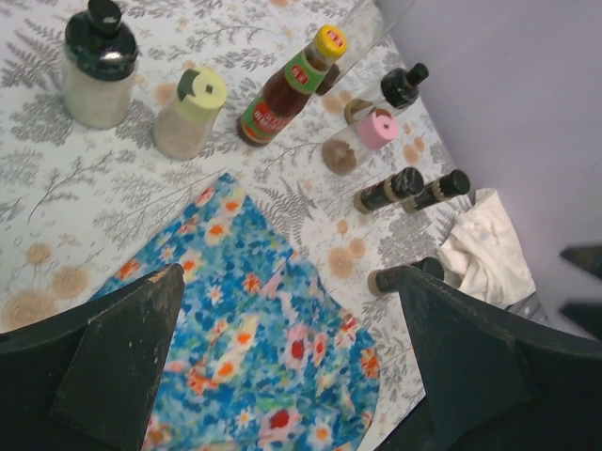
Is the sauce bottle at [289, 88] less than 600 millimetres from where the fingers end? (Y/N)
Answer:
Y
I need to center on the small shaker at [402, 185]. Shift left or right?
Answer:
right
